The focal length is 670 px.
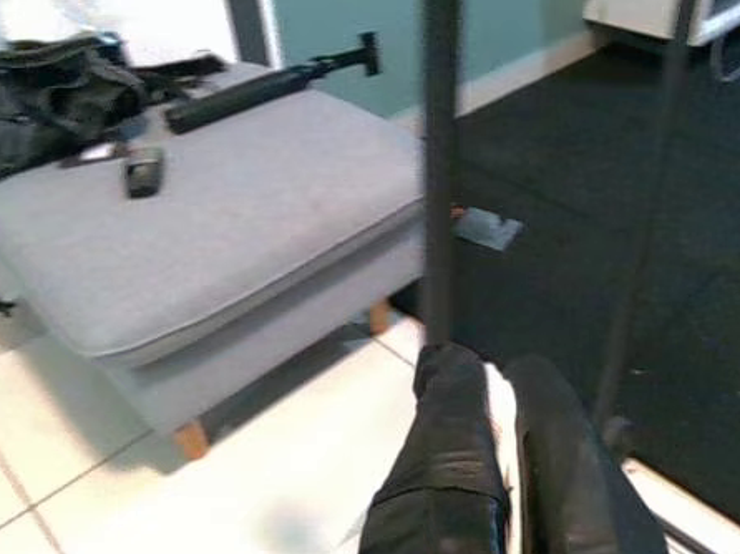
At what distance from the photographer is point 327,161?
2.938 ft

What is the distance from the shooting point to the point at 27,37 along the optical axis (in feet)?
3.105

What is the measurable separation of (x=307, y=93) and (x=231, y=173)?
0.795ft

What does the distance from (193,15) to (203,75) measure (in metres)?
0.116

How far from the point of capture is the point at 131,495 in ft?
3.039

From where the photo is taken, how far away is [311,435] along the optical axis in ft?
3.165

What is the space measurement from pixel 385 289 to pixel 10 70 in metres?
0.560

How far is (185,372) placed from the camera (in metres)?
0.789

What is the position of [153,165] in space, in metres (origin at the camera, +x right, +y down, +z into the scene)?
(-0.270, -0.140, 0.869)

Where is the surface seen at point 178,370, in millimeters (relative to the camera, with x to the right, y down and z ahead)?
(-218, 108, 782)

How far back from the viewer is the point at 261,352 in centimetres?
85.2

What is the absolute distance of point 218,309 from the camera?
2.443ft

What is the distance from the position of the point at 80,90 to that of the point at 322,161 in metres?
0.333

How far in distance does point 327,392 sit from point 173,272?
1.204 feet

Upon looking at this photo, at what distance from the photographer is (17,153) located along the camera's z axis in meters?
0.900

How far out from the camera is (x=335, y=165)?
89.2 centimetres

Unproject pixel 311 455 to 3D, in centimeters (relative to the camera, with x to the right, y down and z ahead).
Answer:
(-8.1, 25.0, 93.8)

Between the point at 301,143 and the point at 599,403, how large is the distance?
525 mm
